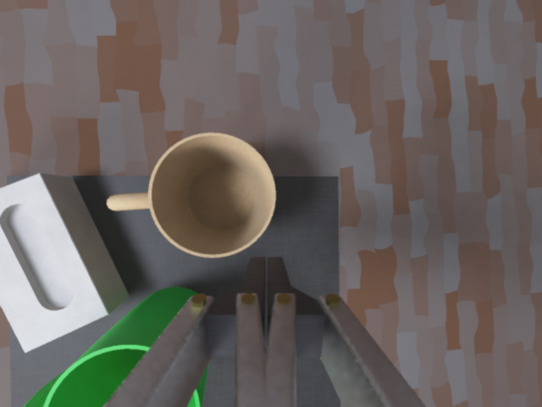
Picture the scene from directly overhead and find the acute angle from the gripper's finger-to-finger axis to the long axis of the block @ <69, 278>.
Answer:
around 66°
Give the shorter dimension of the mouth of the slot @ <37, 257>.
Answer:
around 0.9 in
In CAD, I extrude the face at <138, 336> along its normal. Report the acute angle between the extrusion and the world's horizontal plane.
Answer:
around 0°
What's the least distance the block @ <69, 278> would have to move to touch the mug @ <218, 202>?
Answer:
around 1.4 in
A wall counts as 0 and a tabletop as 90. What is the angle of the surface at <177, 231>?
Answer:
around 4°
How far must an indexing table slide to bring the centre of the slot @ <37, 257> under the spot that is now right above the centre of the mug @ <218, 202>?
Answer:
around 5.0 in
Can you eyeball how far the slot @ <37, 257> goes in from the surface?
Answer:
around 0.2 in
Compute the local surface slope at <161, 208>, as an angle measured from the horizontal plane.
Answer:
around 86°
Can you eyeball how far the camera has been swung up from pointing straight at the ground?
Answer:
around 7°
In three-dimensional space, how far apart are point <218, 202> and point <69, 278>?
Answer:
around 4.5 in
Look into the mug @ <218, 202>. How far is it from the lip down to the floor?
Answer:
around 2.7 in
